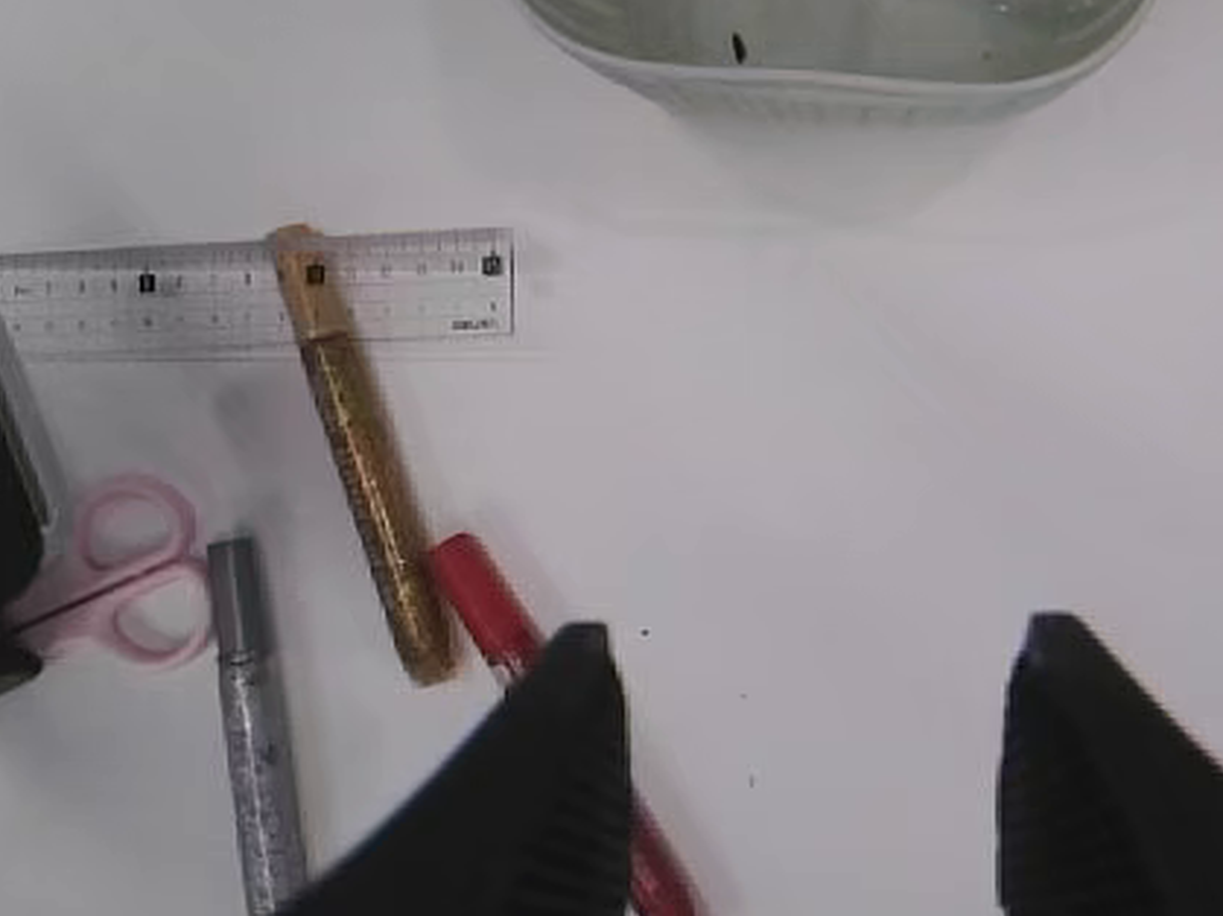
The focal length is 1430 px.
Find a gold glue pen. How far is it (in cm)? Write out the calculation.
Pixel: (351, 406)
Edge pixels: (292, 229), (441, 681)
Apparent span = sqrt((441 - 292)^2 + (681 - 229)^2) = 476 px
True span: about 13.0 cm
Depth = focal length * true span / apparent span = 1430 * 13.0 / 476 = 39.1 cm
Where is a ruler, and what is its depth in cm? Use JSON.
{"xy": [436, 290], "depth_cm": 39.9}
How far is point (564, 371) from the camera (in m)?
0.398
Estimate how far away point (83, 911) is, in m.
0.399
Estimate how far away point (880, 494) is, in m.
0.391
